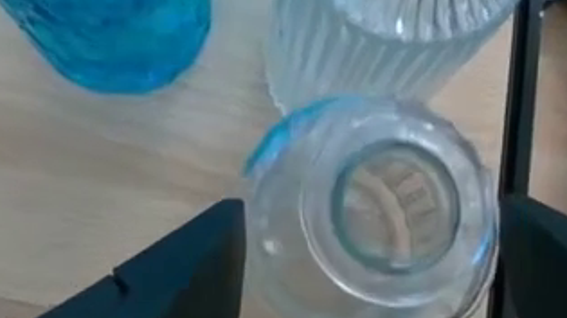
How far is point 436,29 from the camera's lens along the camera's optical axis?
0.130 metres

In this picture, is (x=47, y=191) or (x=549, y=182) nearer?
(x=47, y=191)

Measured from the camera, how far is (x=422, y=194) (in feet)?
0.411

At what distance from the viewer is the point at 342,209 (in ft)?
0.406

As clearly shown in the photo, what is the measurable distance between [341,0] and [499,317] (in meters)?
0.131

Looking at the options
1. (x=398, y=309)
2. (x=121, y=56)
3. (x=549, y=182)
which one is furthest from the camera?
(x=549, y=182)

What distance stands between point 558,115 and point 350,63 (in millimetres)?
160

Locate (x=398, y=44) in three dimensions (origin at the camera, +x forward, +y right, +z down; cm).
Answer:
(13.2, 2.6, -2.6)

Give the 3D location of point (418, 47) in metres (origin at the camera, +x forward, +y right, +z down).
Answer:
(0.133, 0.031, -0.026)

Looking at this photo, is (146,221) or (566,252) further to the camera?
(146,221)

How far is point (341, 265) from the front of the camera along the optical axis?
123mm

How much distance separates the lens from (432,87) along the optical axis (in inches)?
6.42

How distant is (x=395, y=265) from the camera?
0.123 meters

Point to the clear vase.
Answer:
[378, 216]

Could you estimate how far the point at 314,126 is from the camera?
0.421 ft

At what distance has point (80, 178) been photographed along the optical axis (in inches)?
7.87

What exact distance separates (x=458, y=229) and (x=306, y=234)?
0.032 m

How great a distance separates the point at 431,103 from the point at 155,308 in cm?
16.7
